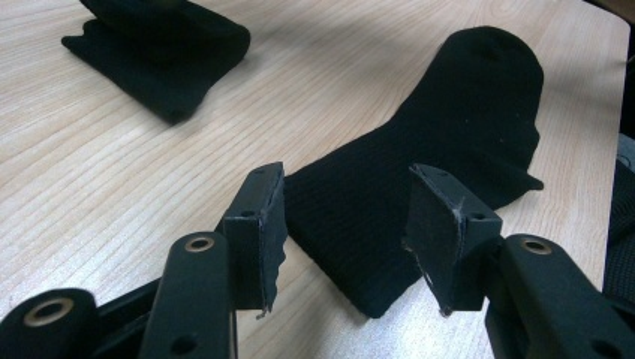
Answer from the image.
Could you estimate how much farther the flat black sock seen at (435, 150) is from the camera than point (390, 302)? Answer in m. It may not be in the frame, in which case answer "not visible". 0.056m
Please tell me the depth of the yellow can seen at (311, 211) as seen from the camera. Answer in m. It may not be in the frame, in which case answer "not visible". not visible
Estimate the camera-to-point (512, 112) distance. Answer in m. 0.219m
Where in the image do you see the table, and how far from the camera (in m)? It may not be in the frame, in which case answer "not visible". (113, 172), 0.145m
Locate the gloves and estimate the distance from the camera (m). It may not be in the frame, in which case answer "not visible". not visible
